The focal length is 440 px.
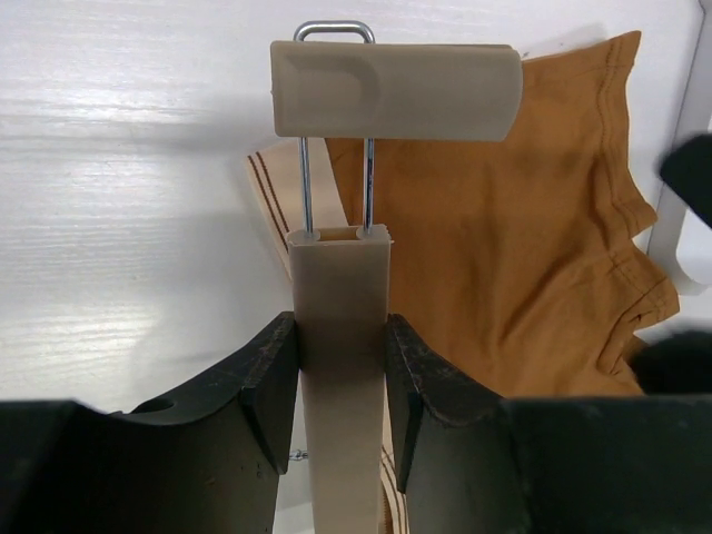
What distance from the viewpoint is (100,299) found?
7.31 inches

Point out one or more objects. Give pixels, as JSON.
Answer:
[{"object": "light-wood hanger", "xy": [339, 335]}]

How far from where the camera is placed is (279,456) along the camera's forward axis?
4.44 inches

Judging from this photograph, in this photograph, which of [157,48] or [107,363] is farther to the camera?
[107,363]

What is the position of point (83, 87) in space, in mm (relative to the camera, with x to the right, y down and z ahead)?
(-105, -71, 165)

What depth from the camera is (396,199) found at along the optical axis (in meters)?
0.213

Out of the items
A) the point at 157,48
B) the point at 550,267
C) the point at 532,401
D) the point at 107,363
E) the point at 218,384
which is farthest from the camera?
the point at 550,267

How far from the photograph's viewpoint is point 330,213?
0.205 meters

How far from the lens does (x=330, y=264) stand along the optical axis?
0.126 meters

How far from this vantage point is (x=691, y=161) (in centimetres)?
11.5

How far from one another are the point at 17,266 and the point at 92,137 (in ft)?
0.198

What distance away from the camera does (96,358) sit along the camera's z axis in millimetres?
191

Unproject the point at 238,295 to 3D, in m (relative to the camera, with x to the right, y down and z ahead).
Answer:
(-0.056, 0.010, 0.204)

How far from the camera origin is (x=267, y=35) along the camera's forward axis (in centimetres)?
17.9

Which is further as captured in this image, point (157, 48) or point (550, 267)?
point (550, 267)

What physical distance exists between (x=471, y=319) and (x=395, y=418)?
0.458 feet

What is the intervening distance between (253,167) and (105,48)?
69 mm

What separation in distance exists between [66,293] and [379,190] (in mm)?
144
